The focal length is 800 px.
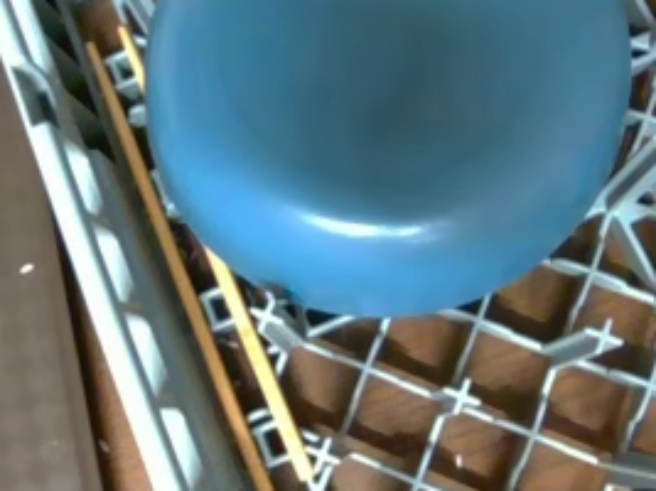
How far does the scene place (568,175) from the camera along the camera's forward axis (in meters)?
0.29

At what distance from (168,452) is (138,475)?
10.6cm

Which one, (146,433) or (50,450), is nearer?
(146,433)

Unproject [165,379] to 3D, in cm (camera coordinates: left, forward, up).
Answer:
(6.4, 31.0, -5.3)

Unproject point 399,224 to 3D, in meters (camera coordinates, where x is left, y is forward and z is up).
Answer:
(-0.024, 0.279, 0.007)

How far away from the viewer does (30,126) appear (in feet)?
1.01

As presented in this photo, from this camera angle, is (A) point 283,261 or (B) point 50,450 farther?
(B) point 50,450

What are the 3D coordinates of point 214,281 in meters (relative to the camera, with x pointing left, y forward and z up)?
(0.055, 0.379, -0.017)

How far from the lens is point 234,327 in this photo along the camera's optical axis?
37.1 cm

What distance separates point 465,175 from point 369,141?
1.39 inches

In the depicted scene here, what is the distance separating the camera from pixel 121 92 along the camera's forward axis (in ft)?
1.32

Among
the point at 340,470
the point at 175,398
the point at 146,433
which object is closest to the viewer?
the point at 146,433

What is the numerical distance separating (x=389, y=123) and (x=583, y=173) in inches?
2.79

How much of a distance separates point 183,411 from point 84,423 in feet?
0.30

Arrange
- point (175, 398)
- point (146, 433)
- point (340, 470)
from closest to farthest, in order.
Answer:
point (146, 433) → point (175, 398) → point (340, 470)

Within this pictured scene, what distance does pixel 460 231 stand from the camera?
28.1cm

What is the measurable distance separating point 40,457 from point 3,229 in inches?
4.67

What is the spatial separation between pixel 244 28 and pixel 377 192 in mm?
79

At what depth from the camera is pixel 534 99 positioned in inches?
11.23

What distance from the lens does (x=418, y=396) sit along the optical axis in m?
0.37

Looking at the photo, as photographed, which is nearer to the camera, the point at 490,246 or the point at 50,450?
the point at 490,246

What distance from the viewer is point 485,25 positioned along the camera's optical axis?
29.0 centimetres

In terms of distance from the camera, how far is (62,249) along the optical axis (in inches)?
15.67
